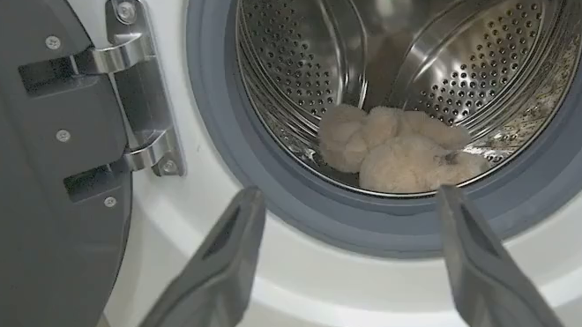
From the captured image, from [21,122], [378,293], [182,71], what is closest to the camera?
[21,122]

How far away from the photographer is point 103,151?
1.033 feet

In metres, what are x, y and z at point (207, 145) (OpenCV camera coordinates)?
(-0.069, -0.014, 0.373)

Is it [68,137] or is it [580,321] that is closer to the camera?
[68,137]

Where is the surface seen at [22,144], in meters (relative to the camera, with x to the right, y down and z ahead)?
(-0.162, -0.011, 0.286)

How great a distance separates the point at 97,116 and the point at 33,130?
3.7 centimetres

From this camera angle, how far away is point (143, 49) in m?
0.332

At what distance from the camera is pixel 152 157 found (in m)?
0.352

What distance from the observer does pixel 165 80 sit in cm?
34.9

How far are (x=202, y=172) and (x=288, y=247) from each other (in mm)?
104

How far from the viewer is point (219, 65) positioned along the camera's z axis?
1.101 feet

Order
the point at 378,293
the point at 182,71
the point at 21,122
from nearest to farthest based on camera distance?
the point at 21,122
the point at 182,71
the point at 378,293

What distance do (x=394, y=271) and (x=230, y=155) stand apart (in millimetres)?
187

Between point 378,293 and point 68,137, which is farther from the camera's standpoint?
point 378,293

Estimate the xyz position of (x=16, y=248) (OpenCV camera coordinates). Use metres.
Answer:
(-0.176, 0.055, 0.302)

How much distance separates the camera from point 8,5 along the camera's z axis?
0.260 meters

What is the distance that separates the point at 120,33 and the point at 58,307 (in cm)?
20.1

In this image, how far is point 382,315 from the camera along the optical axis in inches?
16.51

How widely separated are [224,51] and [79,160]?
0.123 meters

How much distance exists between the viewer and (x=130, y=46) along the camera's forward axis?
32.1 centimetres

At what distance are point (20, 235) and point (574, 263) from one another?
43.8cm

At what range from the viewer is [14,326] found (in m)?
0.316
